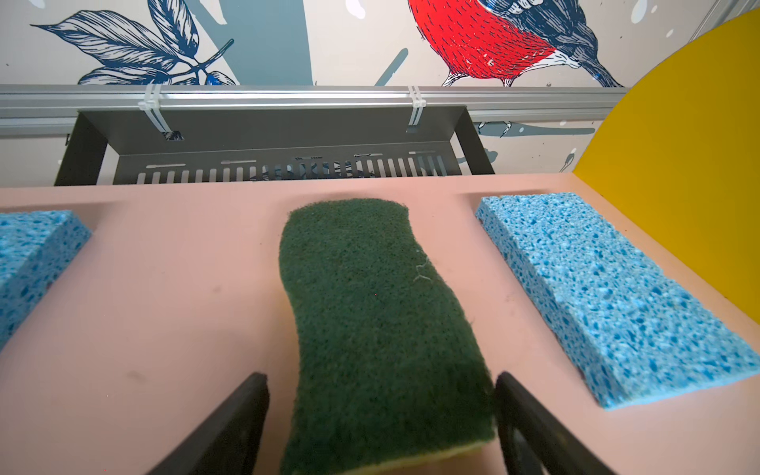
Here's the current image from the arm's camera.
my fingertips and the dark-green sponge at pixel (346, 238), less than 2 inches apart?
a) No
b) Yes
a

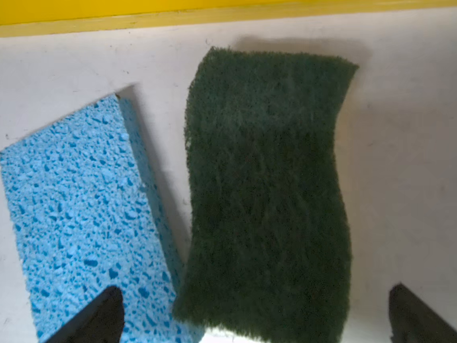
my fingertips and the blue sponge at pixel (94, 237), less than 6.8 inches apart?
a) No
b) Yes
b

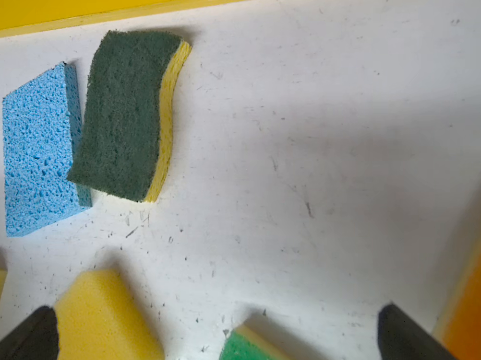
my fingertips and the blue sponge at pixel (42, 116), less than 20 inches apart?
a) No
b) Yes
b

